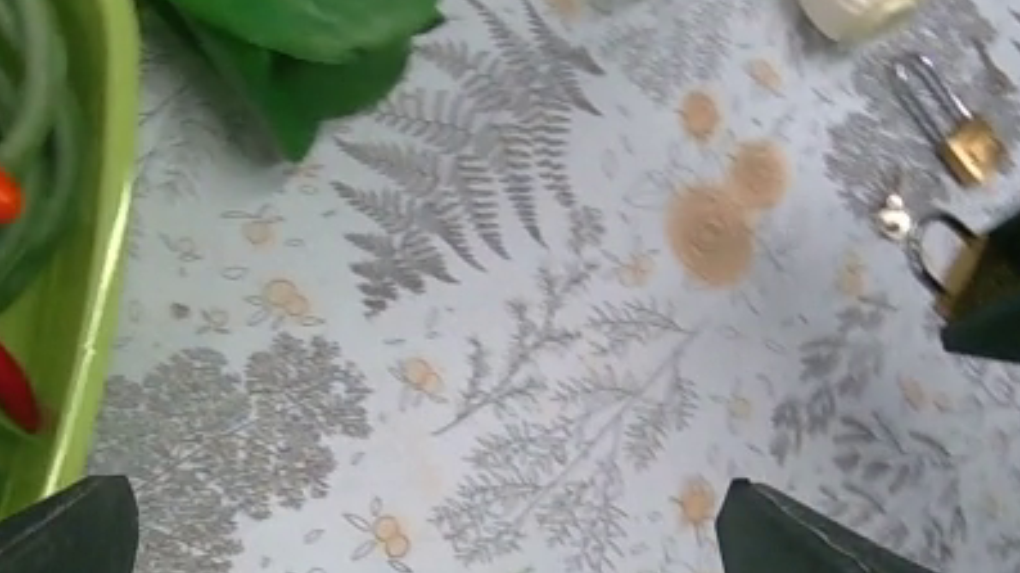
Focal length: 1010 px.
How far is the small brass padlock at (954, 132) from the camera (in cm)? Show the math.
Real size ≈ 7.7 cm
Edge pixels: (892, 65), (995, 176)
Size in the image = √((995 - 892)² + (176 - 65)²) = 151 px
Distance = focal length · real size / size in the image = 1010 · 7.7 / 151 = 51.5 cm
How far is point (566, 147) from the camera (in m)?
0.42
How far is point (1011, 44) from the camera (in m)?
0.53
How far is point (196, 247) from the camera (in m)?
0.36
